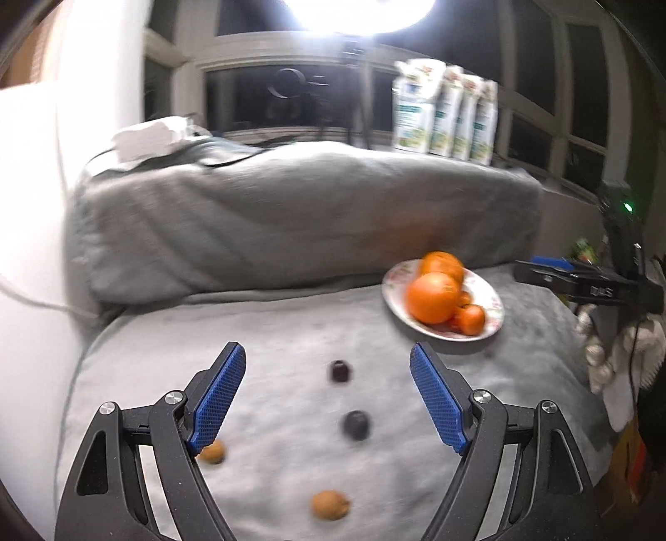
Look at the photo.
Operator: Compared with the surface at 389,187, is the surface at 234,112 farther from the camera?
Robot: yes
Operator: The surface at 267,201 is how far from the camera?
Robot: That's 28.1 cm.
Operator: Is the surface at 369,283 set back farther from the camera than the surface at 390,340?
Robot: yes
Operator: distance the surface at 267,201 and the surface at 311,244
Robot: Around 8.0 cm, point to point.
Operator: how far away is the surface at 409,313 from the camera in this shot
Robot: 31.1 cm.
